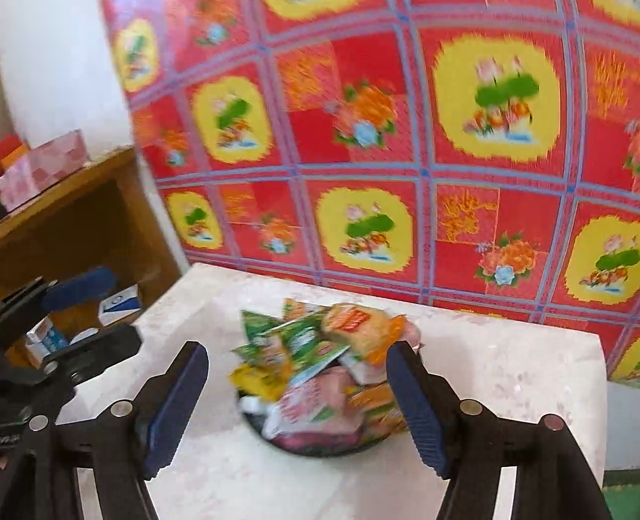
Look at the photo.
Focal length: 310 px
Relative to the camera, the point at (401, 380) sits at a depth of 101mm.
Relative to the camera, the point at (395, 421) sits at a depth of 210mm.
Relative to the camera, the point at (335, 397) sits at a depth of 228mm.
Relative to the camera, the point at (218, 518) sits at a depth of 178mm.
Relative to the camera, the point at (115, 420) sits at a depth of 61mm.
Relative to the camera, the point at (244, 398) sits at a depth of 249mm.
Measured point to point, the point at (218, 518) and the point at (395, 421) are 167mm apart.
